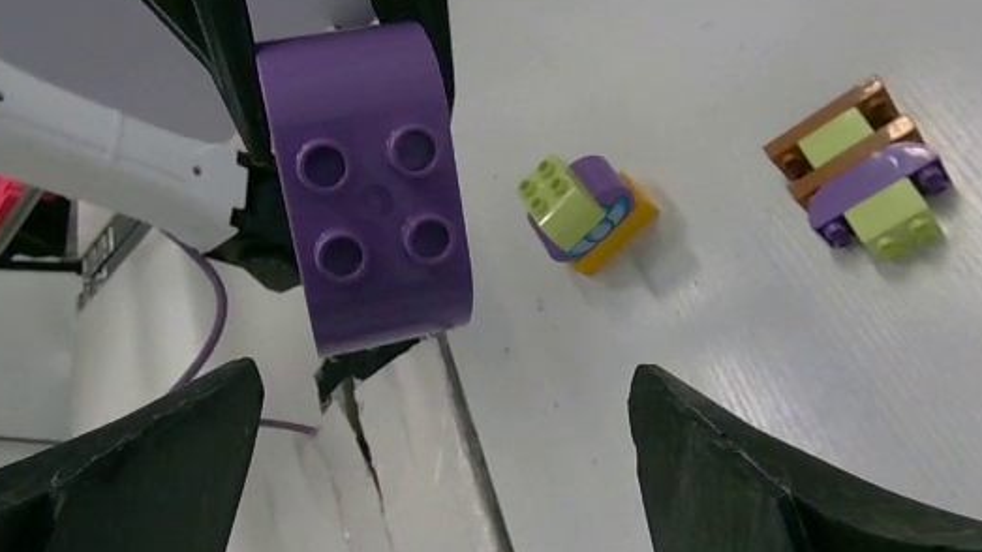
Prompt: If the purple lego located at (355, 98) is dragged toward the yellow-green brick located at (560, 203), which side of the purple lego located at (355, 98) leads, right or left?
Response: Right.

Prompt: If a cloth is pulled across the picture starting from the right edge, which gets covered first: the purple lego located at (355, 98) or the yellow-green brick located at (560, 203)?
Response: The yellow-green brick.

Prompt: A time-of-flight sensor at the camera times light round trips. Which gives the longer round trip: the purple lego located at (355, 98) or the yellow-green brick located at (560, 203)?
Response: The yellow-green brick.

